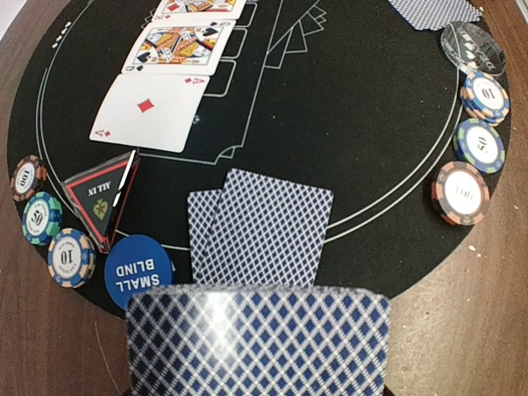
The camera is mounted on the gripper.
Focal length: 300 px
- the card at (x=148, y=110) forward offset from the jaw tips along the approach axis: 14.5 centimeters
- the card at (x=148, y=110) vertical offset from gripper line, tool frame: up 7.9 centimeters
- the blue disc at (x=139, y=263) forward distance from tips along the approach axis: 7.9 centimeters
